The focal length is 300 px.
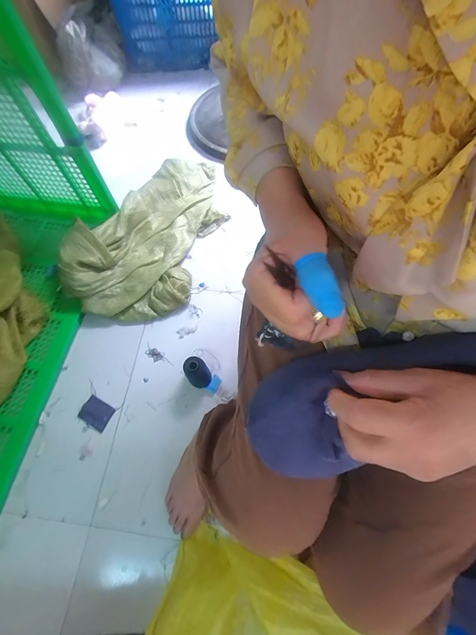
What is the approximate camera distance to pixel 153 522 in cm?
64.8

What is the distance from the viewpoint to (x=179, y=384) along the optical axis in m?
0.76

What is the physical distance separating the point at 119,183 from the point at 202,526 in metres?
1.32

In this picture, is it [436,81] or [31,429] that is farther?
[31,429]

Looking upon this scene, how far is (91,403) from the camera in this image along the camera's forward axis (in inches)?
29.35

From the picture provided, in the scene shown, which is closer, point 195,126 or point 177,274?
point 177,274

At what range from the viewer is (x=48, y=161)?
79.2 centimetres

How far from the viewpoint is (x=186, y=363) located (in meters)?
0.68

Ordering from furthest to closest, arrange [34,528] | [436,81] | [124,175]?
1. [124,175]
2. [34,528]
3. [436,81]

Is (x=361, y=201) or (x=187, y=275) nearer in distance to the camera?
(x=361, y=201)

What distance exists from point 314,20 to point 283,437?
27.4 cm

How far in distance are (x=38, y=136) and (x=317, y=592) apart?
1.10 m

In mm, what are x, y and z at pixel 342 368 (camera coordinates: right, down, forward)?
(90, 44, 254)

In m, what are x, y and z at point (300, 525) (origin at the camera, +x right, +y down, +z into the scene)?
(0.055, 0.183, 0.260)

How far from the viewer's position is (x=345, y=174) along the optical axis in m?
0.18

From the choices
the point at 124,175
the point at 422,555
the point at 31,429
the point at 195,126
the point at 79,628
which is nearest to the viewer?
the point at 422,555

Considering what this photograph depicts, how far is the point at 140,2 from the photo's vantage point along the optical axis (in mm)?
1122

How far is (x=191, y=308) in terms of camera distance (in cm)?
84.2

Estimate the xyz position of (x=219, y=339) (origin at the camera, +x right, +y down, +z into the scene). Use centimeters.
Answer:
(-5.0, 6.1, 81.1)

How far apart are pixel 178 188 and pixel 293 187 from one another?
0.86 meters

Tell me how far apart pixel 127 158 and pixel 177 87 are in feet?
1.28

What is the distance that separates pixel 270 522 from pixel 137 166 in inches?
56.71

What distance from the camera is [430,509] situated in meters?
0.25
